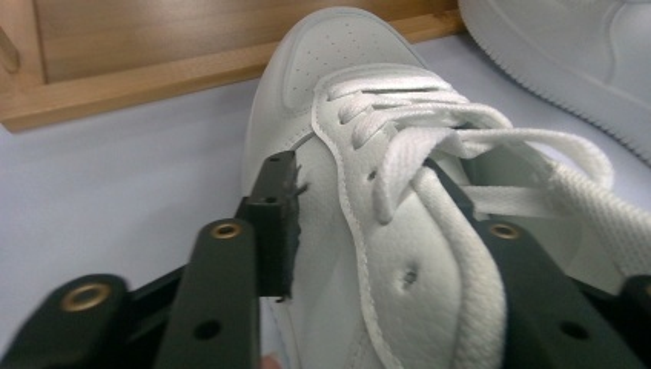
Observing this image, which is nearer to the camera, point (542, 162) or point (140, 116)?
point (542, 162)

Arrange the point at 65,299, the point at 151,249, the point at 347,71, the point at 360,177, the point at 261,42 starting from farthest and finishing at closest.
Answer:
the point at 261,42 → the point at 151,249 → the point at 347,71 → the point at 360,177 → the point at 65,299

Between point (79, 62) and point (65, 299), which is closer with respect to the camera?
point (65, 299)

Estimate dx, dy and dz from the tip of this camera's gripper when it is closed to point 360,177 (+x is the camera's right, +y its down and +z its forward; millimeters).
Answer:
(-2, -4, -31)

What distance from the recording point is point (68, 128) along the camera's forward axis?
0.582 ft

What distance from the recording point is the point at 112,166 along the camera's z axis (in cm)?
16.9

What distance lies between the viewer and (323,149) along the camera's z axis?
0.098 meters

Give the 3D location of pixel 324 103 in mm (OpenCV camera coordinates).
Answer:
(0, -27, 110)

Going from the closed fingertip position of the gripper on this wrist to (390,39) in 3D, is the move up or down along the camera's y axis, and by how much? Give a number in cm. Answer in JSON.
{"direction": "up", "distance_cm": 7.6}

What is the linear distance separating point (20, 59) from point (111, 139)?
77 millimetres

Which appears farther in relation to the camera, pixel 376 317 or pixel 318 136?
pixel 318 136

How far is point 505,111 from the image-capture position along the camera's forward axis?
0.784ft

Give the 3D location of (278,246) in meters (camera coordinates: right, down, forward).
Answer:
(-0.012, 0.015, 0.082)

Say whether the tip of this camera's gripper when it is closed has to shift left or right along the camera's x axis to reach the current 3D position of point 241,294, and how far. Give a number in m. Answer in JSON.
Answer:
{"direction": "left", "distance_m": 0.025}

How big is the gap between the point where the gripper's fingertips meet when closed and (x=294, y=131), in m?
0.028

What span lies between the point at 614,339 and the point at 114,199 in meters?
0.183

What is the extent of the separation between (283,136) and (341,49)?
2.56 inches

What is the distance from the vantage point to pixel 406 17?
28.0 cm

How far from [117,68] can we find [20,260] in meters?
0.120

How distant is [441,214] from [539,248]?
2.0 cm

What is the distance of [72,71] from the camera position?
0.195 m

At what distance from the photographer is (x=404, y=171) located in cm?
7.6

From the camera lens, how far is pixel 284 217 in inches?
3.24

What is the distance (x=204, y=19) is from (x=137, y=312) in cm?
23.4

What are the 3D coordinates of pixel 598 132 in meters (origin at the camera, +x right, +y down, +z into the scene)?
(0.199, -0.038, 0.241)

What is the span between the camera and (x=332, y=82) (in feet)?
0.392

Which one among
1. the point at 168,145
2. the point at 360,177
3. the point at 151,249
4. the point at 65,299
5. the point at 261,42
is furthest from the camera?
the point at 261,42
